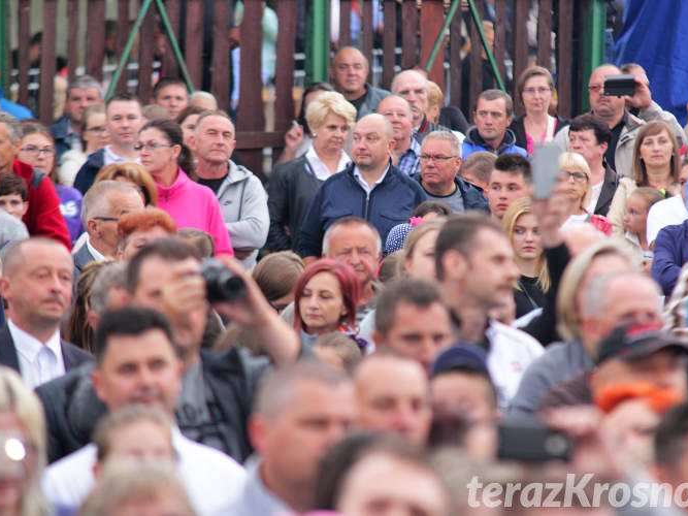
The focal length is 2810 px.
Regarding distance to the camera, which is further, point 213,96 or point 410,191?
point 213,96

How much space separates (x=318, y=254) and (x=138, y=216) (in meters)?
3.88

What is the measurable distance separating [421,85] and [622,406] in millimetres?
12437

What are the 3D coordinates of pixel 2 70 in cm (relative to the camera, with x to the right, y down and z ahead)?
(-261, -143, 2150)

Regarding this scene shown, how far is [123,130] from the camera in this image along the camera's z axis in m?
18.7

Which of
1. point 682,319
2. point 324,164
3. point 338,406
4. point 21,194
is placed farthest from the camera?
point 324,164

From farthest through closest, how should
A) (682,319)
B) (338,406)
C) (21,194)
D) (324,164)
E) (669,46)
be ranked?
(669,46) → (324,164) → (21,194) → (682,319) → (338,406)

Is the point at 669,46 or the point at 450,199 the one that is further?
the point at 669,46

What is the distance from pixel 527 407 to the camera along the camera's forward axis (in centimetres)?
986

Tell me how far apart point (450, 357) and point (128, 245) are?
475 centimetres

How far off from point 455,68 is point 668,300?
29.5 ft

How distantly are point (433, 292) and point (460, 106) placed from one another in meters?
13.6

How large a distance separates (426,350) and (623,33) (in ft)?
48.1

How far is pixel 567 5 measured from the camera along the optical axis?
24.3 metres

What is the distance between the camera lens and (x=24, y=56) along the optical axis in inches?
850

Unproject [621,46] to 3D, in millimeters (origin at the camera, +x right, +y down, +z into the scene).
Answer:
(2416, -1836, 24409)

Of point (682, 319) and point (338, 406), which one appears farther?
point (682, 319)

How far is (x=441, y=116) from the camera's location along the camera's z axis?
2245 centimetres

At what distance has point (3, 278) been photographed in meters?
11.9

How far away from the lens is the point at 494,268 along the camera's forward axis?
11.1 metres

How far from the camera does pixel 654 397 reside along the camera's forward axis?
854cm

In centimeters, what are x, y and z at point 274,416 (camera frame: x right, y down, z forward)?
(-20, 45, 803)

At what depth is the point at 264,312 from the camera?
9.70 meters
